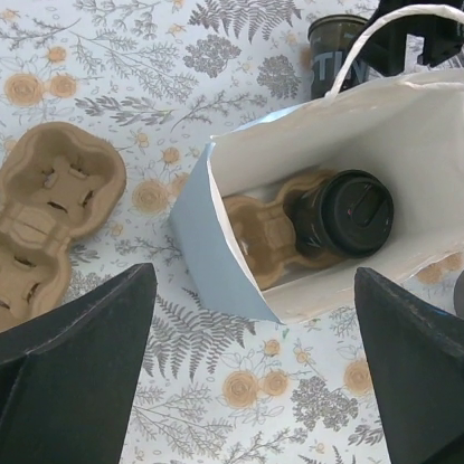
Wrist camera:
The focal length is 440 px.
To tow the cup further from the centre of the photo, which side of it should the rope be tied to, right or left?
Right.
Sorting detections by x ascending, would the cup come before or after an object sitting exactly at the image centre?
After.
